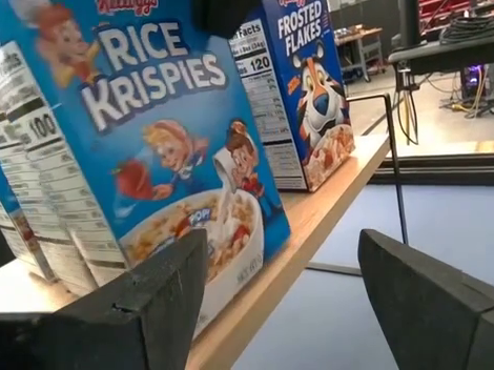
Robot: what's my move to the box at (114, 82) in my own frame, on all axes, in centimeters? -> 4.9 cm to the left, 5.0 cm up, 0.3 cm forward
